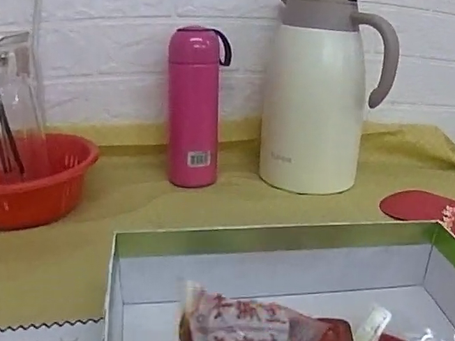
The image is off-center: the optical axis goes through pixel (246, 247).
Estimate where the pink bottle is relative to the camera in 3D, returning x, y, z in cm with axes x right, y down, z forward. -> (-7.3, -22.3, 58.4)
